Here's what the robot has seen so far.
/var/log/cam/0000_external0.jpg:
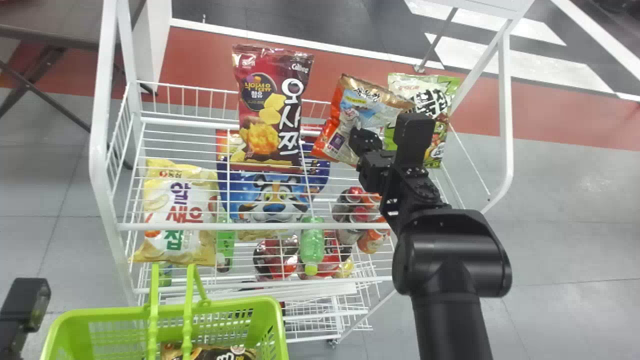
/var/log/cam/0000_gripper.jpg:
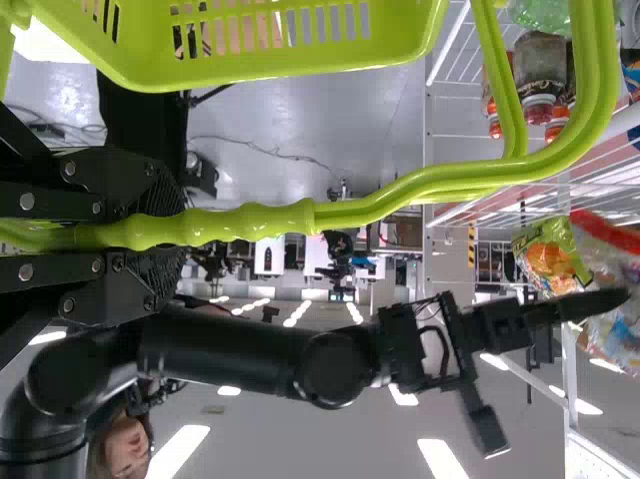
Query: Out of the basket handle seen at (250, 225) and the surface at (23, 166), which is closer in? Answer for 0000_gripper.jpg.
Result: The surface at (23, 166)
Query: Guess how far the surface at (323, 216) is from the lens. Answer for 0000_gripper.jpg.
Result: ~166 mm
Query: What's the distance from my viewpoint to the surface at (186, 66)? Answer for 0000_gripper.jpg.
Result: ~325 mm
